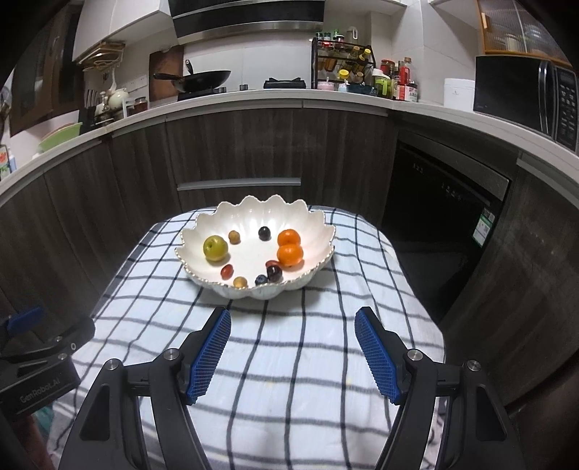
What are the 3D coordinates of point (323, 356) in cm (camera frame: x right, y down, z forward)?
(4.0, 14.0, 26.8)

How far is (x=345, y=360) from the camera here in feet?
0.854

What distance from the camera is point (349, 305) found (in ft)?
1.098

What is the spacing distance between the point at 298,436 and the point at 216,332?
7.50 inches

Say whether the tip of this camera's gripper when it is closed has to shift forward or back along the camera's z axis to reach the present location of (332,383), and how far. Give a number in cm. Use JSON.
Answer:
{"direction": "forward", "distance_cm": 10.6}

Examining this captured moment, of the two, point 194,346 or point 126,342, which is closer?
point 194,346

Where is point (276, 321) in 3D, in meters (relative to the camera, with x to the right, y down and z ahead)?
(-0.024, 0.106, 0.317)

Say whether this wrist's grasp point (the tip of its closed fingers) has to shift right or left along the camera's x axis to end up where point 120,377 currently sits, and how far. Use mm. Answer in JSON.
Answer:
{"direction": "left", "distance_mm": 65}

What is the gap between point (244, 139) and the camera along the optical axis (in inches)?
32.45

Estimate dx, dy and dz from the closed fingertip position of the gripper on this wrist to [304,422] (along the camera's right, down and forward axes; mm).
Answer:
(13, 157, 66)

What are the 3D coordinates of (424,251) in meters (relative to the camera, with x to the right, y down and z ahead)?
(0.449, 0.007, 0.667)

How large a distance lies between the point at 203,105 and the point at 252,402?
953 mm

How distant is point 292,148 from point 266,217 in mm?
502

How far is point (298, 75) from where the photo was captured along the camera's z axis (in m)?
1.070

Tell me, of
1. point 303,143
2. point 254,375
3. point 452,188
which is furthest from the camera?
point 303,143

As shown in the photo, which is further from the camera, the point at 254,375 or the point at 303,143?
the point at 303,143

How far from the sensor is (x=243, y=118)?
0.771 metres

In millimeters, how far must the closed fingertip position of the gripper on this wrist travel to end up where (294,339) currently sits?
184

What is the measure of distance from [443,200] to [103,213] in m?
1.409

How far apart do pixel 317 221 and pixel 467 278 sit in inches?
16.56

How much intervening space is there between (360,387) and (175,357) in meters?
0.239

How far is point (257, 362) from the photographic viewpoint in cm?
26.1

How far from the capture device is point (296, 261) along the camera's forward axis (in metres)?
0.385

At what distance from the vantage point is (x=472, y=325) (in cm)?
39.7

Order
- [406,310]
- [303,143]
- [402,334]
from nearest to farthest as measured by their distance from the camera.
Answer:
[402,334] → [406,310] → [303,143]

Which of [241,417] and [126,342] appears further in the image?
[126,342]

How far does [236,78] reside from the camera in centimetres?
106.0
